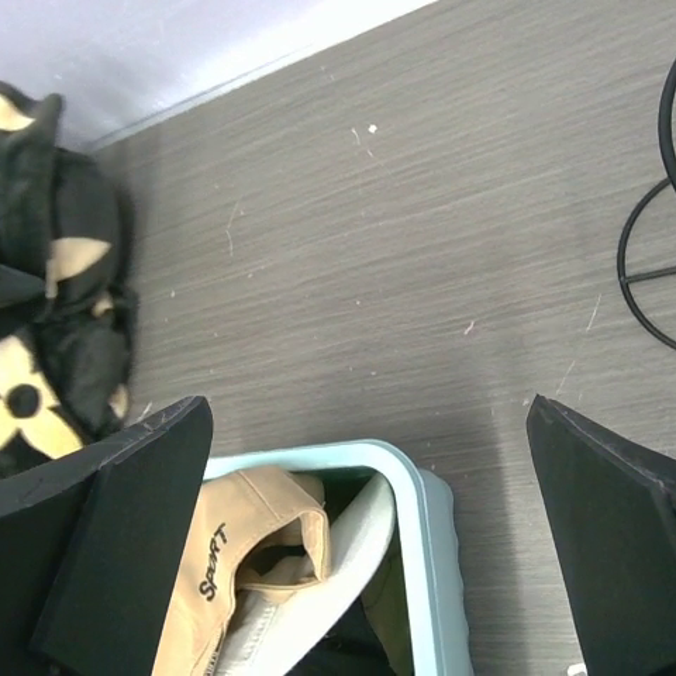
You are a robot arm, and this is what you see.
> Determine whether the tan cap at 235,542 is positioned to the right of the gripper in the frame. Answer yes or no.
no
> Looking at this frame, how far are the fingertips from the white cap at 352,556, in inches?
6.6
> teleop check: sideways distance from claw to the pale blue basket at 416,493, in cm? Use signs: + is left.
-2.3
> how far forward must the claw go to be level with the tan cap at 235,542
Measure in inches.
0.5
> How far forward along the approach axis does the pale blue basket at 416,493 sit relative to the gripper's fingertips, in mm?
41
